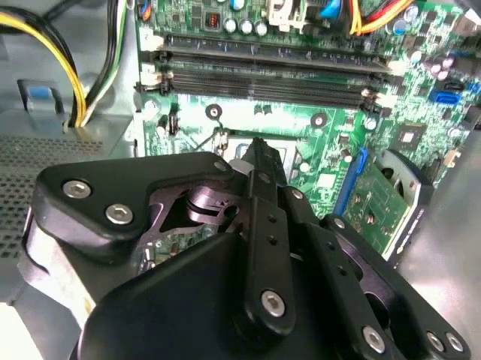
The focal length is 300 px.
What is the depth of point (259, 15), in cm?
17.4
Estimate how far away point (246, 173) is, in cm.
13.2
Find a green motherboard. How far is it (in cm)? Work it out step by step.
Pixel: (318, 139)
Endpoints: (143, 126), (470, 131)
Size in pixels = √((470 − 143)² + (131 − 126)²) = 327 px
Actual size ≈ 24.3 cm
Depth = focal length × actual size / size in pixels = 300 × 24.3 / 327 = 22.3 cm
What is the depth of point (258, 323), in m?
0.059
